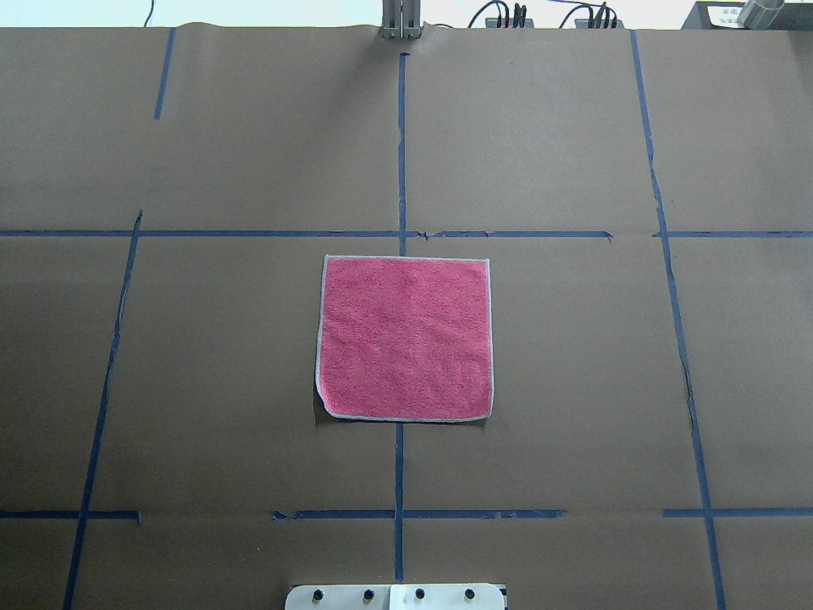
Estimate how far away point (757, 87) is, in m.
0.996
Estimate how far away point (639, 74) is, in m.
1.007
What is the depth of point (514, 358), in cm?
82.8
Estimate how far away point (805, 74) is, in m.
1.015
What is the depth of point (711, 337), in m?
0.844
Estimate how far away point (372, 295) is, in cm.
85.8
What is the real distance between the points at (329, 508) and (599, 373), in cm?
40.6
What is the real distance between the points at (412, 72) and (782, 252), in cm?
65.2
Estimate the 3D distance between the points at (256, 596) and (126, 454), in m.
0.250
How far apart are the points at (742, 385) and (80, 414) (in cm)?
90.5
